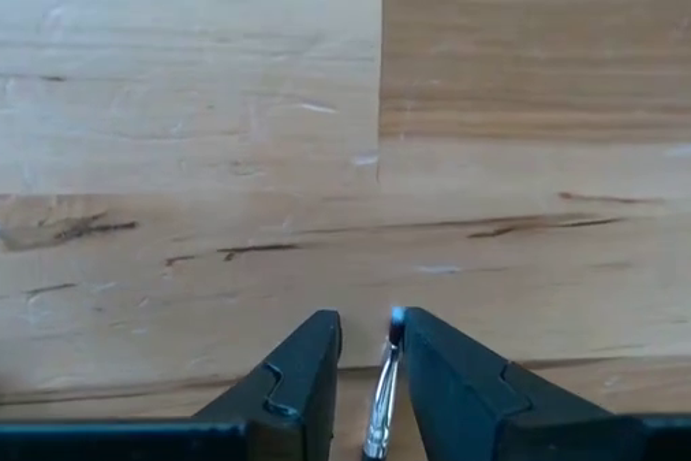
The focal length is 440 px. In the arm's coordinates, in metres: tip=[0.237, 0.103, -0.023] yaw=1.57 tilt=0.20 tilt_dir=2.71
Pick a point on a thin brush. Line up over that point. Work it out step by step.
Thin brush: at (380, 409)
Going straight down, the gripper lands at: (377, 323)
Offset right in the picture ≈ 0.000 m
Offset up in the picture ≈ -0.019 m
Picture right, in the arm's axes = (cos(yaw), sin(yaw)) = (cos(1.57), sin(1.57)) = (0.001, 1.000)
Picture up, in the arm's axes = (-sin(yaw), cos(yaw)) = (-1.000, 0.001)
Move = offset right × picture right + offset up × picture up = 0.000 × (0.001, 1.000) + (-0.019) × (-1.000, 0.001) = (0.019, 0.000) m
Target = tip + move = (0.237, 0.103) + (0.019, 0.000) = (0.256, 0.103) m
Distance to move = √(0.019² + 0.000²) = 0.019 m
Lined up to begin with (within 0.02 m)? 0.019 < 0.02, so yes
